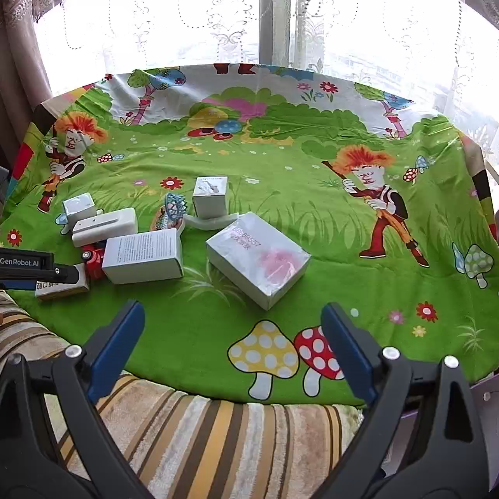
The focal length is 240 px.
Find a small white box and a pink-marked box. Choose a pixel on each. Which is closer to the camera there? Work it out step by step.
Small white box: pixel (210, 196), depth: about 27.9 cm
Pink-marked box: pixel (261, 258), depth: about 22.6 cm
Comparison: 22.6 < 27.9
Answer: pink-marked box
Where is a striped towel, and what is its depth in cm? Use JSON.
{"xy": [210, 433], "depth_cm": 11.6}
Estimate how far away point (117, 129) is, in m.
0.467
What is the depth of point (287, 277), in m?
0.213
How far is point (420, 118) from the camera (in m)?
0.340
